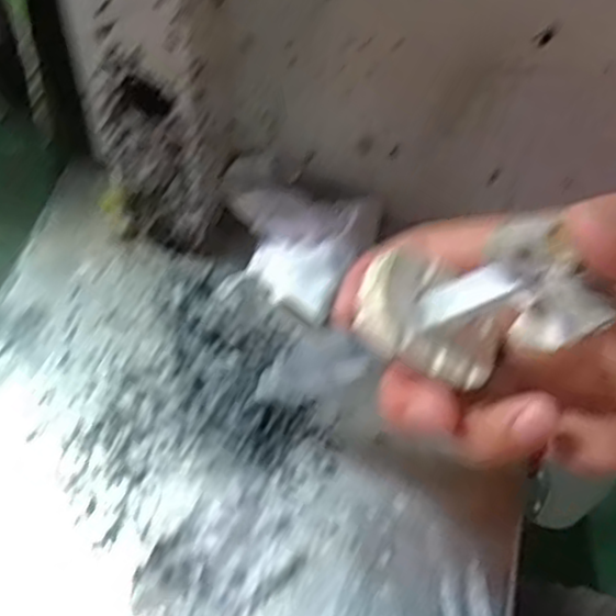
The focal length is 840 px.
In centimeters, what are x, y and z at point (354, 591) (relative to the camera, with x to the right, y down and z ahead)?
(1.6, 10.3, 31.7)

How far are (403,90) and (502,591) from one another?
19.2 centimetres

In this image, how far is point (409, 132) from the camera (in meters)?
0.346

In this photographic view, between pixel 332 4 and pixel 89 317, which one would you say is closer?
pixel 332 4

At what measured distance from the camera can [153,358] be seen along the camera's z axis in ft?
1.167

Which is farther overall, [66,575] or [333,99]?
[333,99]

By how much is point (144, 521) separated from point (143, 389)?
0.056 m

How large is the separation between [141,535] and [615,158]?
9.20 inches

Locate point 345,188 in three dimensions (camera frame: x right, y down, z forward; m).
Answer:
(0.017, -0.055, 0.381)

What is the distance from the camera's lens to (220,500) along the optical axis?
1.023 ft

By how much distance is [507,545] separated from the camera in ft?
1.079

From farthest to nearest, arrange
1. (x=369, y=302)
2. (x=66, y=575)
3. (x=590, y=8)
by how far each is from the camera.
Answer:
(x=66, y=575), (x=590, y=8), (x=369, y=302)

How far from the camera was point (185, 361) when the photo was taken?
35.6 centimetres

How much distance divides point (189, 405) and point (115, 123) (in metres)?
0.116

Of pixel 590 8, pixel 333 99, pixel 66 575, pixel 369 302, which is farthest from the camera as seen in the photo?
pixel 333 99

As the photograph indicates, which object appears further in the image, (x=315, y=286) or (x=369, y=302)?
(x=315, y=286)

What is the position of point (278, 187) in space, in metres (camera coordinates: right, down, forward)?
(-0.013, -0.054, 0.371)

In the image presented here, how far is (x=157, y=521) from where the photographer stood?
0.317m

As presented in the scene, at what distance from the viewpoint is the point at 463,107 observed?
1.076 ft

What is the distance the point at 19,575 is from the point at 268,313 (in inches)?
5.63

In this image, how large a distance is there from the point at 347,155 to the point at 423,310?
0.430 ft

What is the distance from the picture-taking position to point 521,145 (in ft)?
1.103

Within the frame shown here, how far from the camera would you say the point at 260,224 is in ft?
1.212
